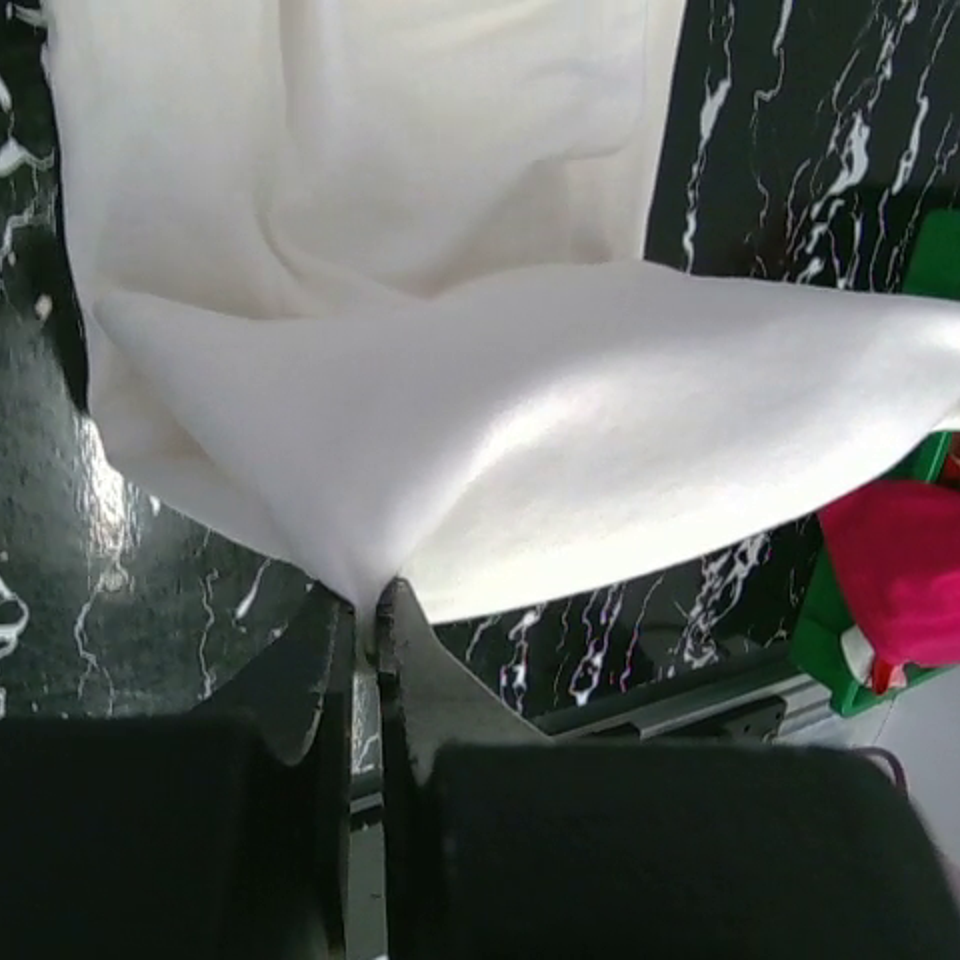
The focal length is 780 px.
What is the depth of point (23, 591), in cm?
30.3
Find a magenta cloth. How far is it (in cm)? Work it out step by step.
Pixel: (925, 555)
Edges: (918, 483), (918, 663)
Span in the image = 663 - 483 = 180 px
Actual span ≈ 12.2 cm
Distance from the camera = focal length · actual span / span in the image = 780 · 12.2 / 180 = 52.9 cm
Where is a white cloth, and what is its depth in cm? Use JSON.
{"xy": [343, 209], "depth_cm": 28.9}
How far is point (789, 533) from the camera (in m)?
0.556
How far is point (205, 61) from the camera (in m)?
0.256
